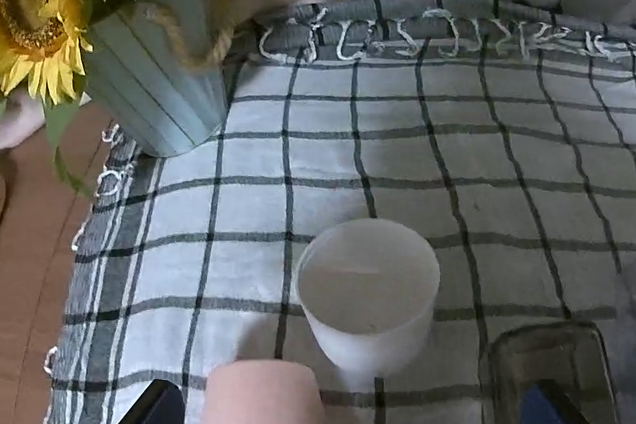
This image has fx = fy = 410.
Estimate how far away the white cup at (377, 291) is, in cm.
19.3
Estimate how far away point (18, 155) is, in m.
0.40
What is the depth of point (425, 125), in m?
0.33
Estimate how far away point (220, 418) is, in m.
0.17
